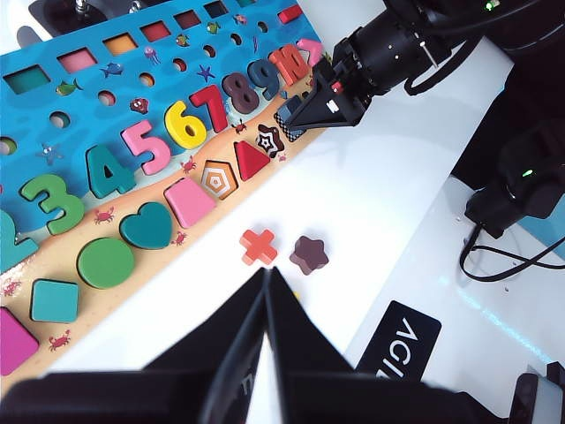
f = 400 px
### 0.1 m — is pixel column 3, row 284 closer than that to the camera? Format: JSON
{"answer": false}

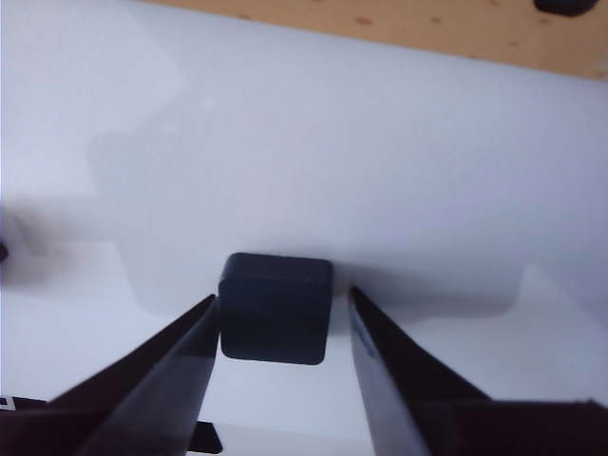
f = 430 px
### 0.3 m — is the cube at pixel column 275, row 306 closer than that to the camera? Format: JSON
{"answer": true}

